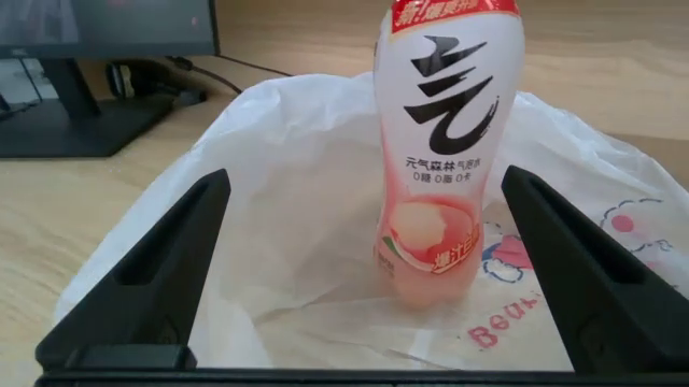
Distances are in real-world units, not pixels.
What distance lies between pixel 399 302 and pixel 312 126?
12.8 cm

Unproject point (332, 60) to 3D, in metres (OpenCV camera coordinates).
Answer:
(-0.016, -0.197, 0.517)

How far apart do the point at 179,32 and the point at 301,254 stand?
332mm

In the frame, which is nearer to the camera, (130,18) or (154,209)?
(154,209)

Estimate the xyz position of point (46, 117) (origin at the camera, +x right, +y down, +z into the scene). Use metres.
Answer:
(-0.455, -0.118, 0.535)

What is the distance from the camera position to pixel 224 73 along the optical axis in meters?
0.60

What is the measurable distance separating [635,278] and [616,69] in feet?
1.42

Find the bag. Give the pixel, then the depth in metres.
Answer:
(291,215), 0.239 metres

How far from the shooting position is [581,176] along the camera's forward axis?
244 mm

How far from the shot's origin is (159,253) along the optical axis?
86 mm

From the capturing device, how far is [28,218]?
1.080 ft

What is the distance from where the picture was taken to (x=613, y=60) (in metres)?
0.39

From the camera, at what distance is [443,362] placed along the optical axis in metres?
0.20

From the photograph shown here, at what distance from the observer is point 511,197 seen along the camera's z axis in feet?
0.38

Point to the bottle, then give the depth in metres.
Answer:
(447,161), 0.166 metres

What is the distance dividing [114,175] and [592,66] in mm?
560

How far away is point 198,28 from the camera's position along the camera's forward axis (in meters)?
0.41

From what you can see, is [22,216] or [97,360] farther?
[22,216]

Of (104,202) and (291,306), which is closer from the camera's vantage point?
(291,306)
